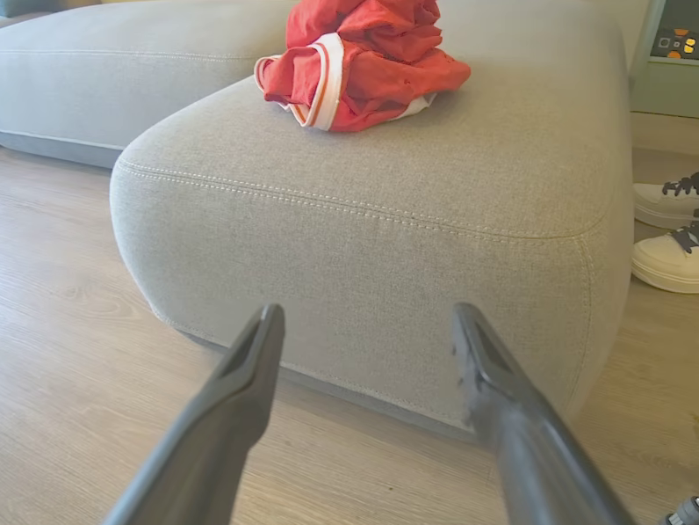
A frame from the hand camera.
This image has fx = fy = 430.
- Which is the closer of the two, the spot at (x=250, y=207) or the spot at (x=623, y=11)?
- the spot at (x=250, y=207)
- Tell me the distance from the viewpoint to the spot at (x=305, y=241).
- 39.3 centimetres
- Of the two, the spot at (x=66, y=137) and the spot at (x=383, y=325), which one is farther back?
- the spot at (x=66, y=137)
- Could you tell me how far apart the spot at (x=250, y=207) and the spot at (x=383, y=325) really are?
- 16.6 centimetres
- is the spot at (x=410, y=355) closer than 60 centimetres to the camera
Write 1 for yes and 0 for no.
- 1
